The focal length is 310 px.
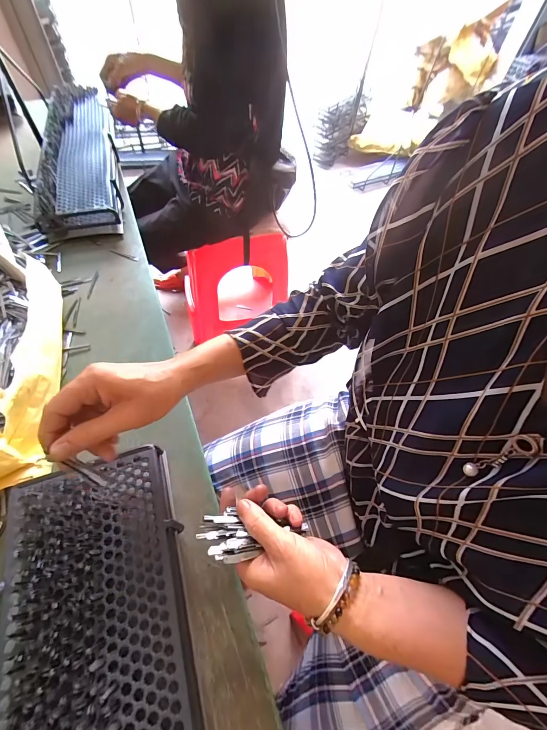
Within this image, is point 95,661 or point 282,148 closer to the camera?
point 95,661

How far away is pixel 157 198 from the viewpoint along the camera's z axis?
1050 millimetres

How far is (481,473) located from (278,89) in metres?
0.954

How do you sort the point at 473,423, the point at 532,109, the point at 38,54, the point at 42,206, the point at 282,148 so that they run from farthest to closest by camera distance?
the point at 38,54
the point at 282,148
the point at 42,206
the point at 473,423
the point at 532,109

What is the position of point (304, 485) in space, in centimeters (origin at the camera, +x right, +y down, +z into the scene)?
(4.4, 17.0, 43.4)

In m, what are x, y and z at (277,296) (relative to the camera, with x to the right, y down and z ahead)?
(0.014, -0.262, 1.182)

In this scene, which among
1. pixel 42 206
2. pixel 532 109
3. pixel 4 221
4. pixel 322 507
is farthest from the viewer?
pixel 4 221

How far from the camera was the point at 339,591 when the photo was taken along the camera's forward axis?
238 millimetres

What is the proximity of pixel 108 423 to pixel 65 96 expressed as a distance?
1076mm

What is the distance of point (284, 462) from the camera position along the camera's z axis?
0.448 metres

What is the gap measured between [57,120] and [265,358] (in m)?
0.896

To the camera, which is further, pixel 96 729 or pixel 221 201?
pixel 221 201

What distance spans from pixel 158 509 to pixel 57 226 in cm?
61.5

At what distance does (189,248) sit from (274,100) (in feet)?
1.444

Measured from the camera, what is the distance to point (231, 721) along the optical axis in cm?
28.3

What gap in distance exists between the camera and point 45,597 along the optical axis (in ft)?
0.889

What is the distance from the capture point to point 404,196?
0.239m

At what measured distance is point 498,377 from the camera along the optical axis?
21.0cm

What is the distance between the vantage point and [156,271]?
140.1 centimetres

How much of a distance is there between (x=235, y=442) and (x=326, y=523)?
17.5 centimetres

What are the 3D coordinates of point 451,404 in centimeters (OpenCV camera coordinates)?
(14.1, 3.1, 24.4)

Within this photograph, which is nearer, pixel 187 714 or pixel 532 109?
pixel 532 109

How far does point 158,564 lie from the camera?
294 mm
